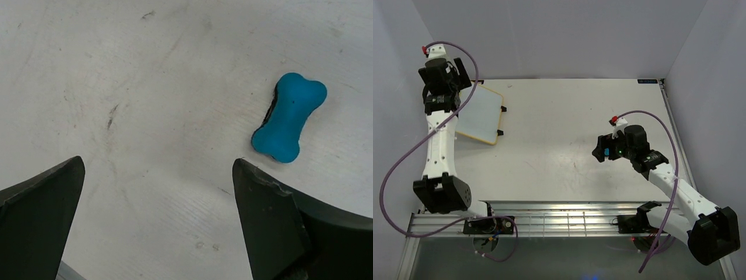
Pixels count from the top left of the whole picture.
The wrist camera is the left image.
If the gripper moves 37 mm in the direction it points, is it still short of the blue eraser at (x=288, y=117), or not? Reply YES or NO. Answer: YES
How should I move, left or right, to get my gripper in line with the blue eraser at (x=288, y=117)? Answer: right
